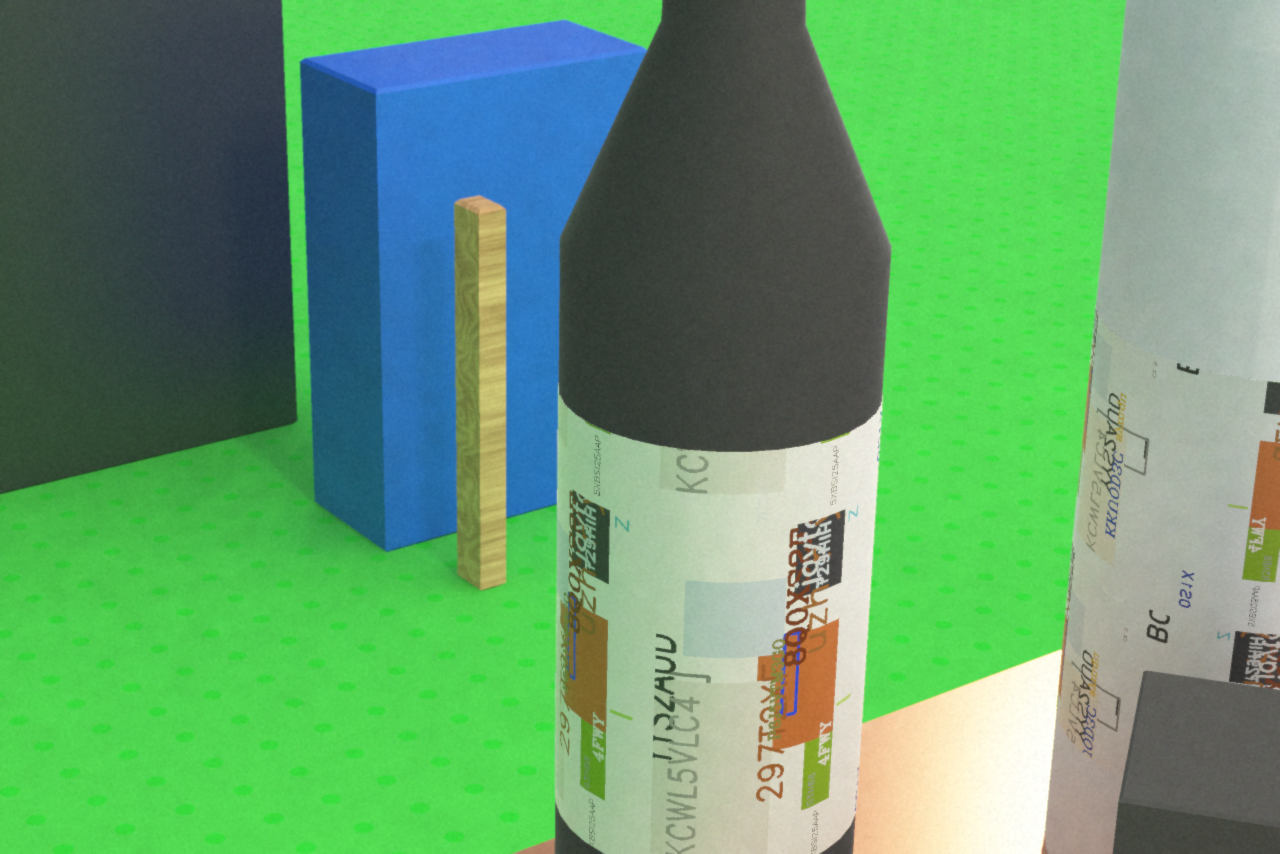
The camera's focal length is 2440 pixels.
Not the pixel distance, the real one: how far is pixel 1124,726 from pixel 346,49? 3.96 meters
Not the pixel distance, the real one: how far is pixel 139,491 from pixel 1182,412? 2.17 meters
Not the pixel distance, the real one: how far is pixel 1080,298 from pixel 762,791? 2.78 meters
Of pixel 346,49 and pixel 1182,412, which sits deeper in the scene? Pixel 346,49
